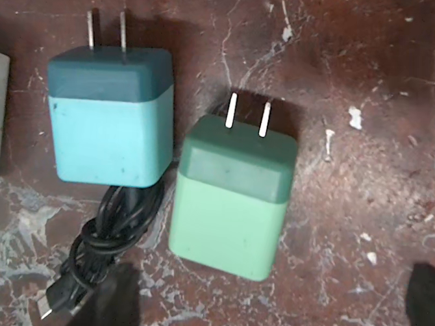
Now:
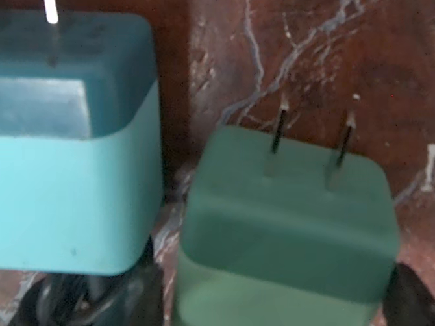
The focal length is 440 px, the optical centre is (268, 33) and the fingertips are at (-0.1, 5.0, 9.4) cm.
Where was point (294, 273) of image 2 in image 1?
[238, 185]
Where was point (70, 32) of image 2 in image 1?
[131, 53]
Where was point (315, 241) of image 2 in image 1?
[248, 165]
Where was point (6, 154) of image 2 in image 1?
[97, 110]
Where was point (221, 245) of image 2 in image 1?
[202, 169]
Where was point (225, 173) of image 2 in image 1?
[205, 129]
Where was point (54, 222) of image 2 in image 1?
[115, 151]
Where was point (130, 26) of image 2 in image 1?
[161, 52]
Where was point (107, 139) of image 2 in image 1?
[146, 104]
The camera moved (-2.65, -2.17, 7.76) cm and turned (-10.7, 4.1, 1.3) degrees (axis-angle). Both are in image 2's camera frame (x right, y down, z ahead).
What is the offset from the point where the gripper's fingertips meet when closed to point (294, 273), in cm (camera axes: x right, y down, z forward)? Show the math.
Match in image 1: (238, 185)
Lens distortion: small
With the camera's turn undone = (238, 185) rotated by (10.7, -4.1, -1.3) degrees = (211, 99)
Parallax in y = 99 - 273 = -174 px
Pixels from centre = 99 - 33 = 66 px
Depth = (focal length × move down - pixels from centre × move ahead) / parallax = (440 × (-2.17) - 66 × 7.76) / (-174) = (-954.8 - 512.16) / (-174) = -1466.96 / (-174) = 8.4 cm
Right of the camera ≈ 0.5 cm
Down from the camera ≈ 4.3 cm
From the fingertips = (right, down, depth) - fingertips = (0.5, 4.3, 8.4) - (-0.1, 5.0, 9.4) = (0.6, -0.7, -1.0) cm
If I closed now, would that point be between the fingertips? maybe
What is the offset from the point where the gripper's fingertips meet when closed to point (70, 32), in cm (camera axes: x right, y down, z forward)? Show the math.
Match in image 1: (131, 53)
Lens distortion: small
With the camera's turn undone = (131, 53) rotated by (10.7, -4.1, -1.3) degrees = (94, -27)
Parallax in y = -27 - 32 = -59 px
Pixels from centre = -27 - 33 = -60 px
Depth = (focal length × move down - pixels from centre × move ahead) / parallax = (440 × (-2.17) - (-60) × 7.76) / (-59) = (-954.8 - (-465.6)) / (-59) = -489.2 / (-59) = 8.3 cm
Right of the camera = (x - centre x) × depth / focal length = (70 - 268) × 8.3 / 440 = -3.7 cm
Down from the camera = (y - centre y) × depth / focal length = (32 - 33) × 8.3 / 440 = 0.0 cm
From the fingertips = (right, down, depth) - fingertips = (-3.7, 0.0, 8.3) - (-0.1, 5.0, 9.4) = (-3.6, -5.0, -1.1) cm
If I closed now, would that point be between the fingertips? no
